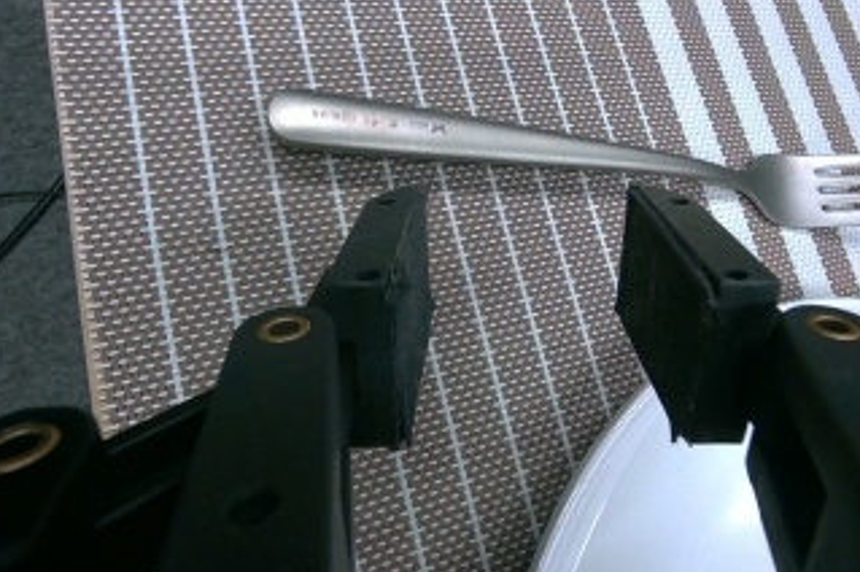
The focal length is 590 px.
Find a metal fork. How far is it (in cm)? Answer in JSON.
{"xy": [810, 190], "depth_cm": 17.6}
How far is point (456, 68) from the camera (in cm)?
15.5
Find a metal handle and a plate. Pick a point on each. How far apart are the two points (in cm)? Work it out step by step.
Metal handle: pixel (327, 122), depth ≈ 13.3 cm
Plate: pixel (659, 511), depth ≈ 13.7 cm
Difference across the image ≈ 11.9 cm
Depth difference = 13.7 - 13.3 = 0.4 cm
Total distance = √(difference across the image² + depth difference²) = √(11.9² + 0.4²) = 11.9 cm
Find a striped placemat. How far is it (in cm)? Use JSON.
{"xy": [704, 47], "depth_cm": 18.5}
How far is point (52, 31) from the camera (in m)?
0.128
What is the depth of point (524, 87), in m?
0.159
